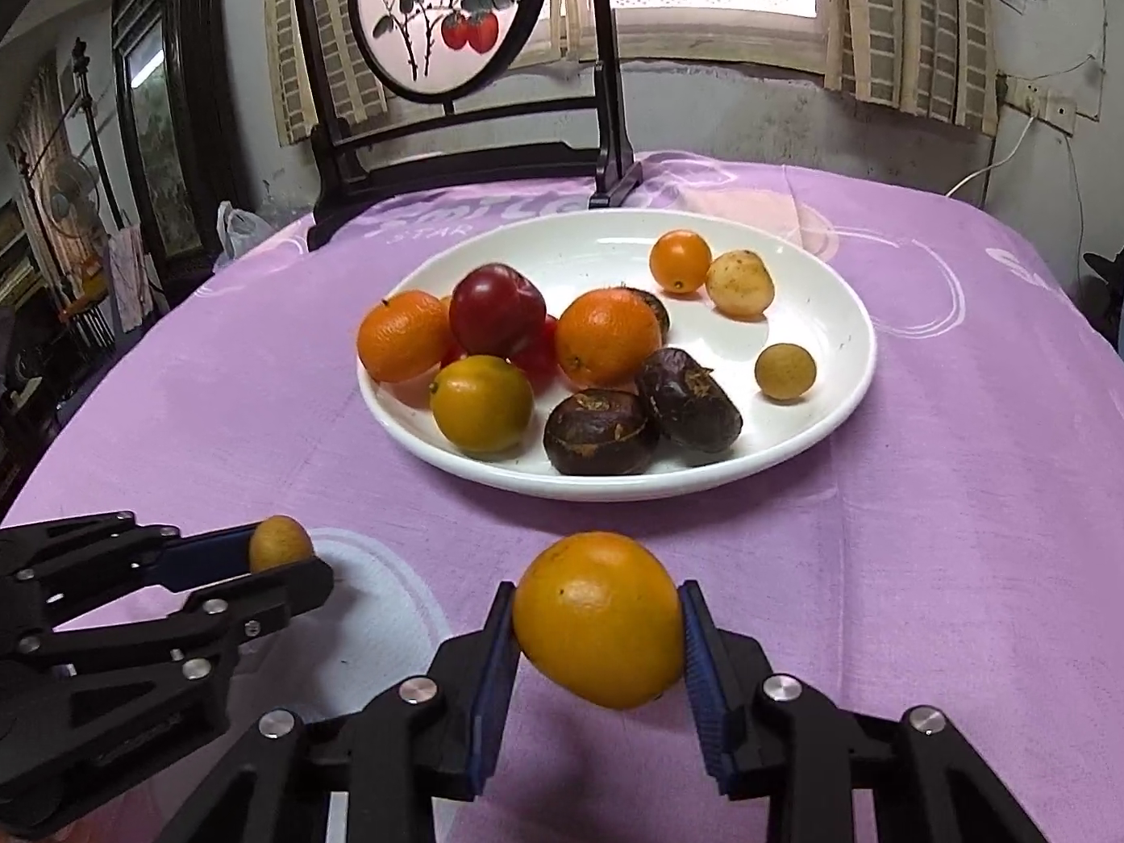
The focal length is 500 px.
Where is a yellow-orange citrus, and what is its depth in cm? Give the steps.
Position in the image: (481, 403)
Endpoints: (430, 406), (533, 406)
Span in the image = 533 - 430 = 103 px
Real span: about 3.9 cm
Depth = focal length * real span / span in the image = 500 * 3.9 / 103 = 18.9 cm
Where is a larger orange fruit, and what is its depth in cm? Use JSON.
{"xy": [600, 619], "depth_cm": 9.9}
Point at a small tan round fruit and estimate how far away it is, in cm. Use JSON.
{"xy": [785, 373], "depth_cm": 19.7}
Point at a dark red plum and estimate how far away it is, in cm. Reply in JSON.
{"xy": [495, 309], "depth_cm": 18.1}
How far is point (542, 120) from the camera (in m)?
0.902
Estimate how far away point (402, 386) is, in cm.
20.8
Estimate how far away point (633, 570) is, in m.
0.106
